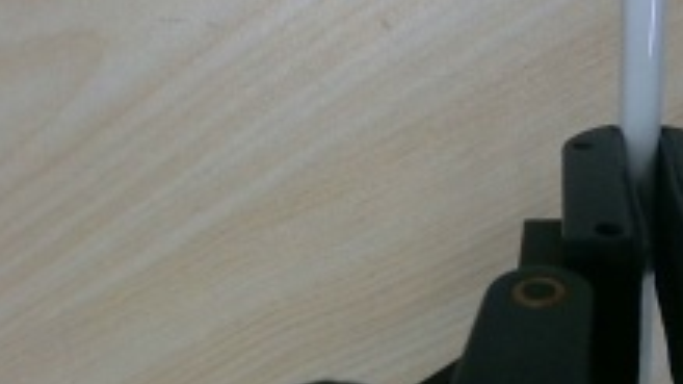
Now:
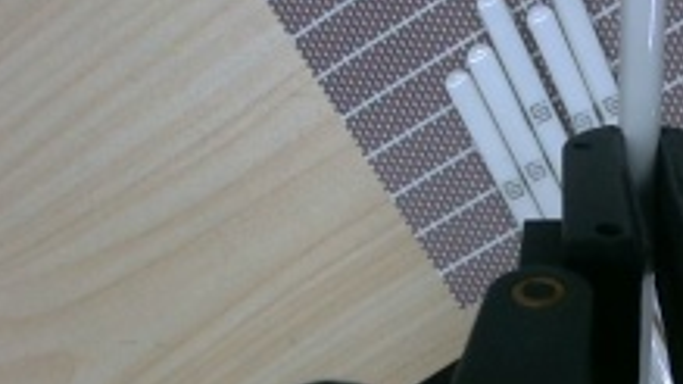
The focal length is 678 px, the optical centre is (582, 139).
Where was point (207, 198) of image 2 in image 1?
out of view
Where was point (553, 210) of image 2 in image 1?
out of view
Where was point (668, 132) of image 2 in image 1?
on the gripper
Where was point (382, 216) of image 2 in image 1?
out of view
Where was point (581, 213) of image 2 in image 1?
on the gripper
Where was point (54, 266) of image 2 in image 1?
out of view
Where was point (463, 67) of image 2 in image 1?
out of view
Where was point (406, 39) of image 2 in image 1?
out of view
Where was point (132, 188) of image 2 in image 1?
out of view
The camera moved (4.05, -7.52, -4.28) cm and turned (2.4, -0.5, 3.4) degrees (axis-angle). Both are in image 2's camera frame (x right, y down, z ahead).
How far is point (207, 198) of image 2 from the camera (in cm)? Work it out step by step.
In image 1: out of view, so can't triangulate
Depth by eye ≈ 19.2 cm
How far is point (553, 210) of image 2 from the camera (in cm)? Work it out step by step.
In image 1: out of view, so can't triangulate
Depth by eye ≈ 17.9 cm
